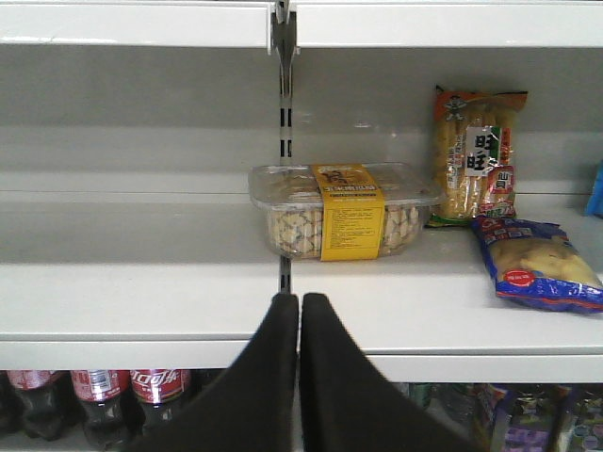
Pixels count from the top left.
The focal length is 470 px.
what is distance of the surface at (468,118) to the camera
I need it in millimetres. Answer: Approx. 663 millimetres
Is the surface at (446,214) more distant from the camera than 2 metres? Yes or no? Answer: No
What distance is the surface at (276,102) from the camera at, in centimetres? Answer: Approx. 70.7 centimetres
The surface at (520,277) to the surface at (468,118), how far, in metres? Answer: Approx. 0.265 metres
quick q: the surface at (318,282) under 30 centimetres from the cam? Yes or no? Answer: No
